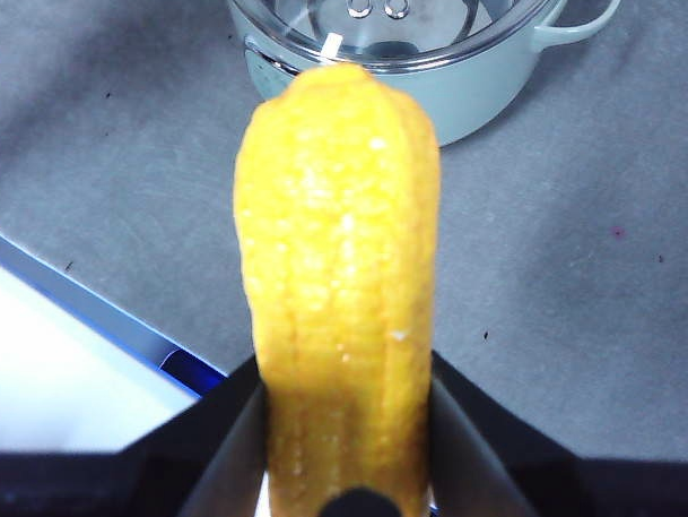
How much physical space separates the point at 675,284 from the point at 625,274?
0.037m

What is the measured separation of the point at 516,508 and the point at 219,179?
0.408m

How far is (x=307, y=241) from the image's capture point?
0.303 feet

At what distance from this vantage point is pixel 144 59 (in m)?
0.476

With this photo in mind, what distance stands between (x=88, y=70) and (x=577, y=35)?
416 mm

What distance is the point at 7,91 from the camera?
482mm

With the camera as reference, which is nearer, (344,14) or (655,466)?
(655,466)

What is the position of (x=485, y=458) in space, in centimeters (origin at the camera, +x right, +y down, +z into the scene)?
(2.3, 3.3, 8.4)

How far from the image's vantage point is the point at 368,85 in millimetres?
97

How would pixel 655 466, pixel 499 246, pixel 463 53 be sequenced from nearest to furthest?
pixel 655 466
pixel 463 53
pixel 499 246

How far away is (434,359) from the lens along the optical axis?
12.0cm

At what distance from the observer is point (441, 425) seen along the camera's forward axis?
10.5cm

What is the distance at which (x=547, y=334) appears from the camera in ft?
1.285

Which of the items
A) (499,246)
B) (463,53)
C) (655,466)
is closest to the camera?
(655,466)

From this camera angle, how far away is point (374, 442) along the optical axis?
9.9 centimetres

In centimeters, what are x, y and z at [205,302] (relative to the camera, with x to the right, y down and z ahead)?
(-11.5, 3.7, 42.4)

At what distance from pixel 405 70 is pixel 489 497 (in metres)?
0.267

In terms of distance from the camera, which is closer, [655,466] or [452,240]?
[655,466]

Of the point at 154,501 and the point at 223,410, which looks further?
the point at 223,410

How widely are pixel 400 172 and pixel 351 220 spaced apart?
0.012 meters

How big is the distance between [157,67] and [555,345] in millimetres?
420

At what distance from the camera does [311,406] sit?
99mm

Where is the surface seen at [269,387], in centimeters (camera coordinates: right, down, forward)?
(-1.6, 2.7, 10.7)
